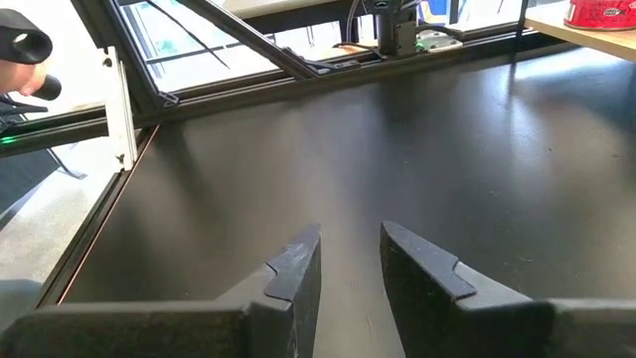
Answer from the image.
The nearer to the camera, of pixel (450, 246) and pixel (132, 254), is pixel (450, 246).
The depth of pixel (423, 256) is 3.0 inches.
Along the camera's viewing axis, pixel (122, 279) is 9.2 inches out.
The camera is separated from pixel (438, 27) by 18.9 inches.
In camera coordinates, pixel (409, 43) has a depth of 17.5 inches.
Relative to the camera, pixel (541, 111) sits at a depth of 12.8 inches.
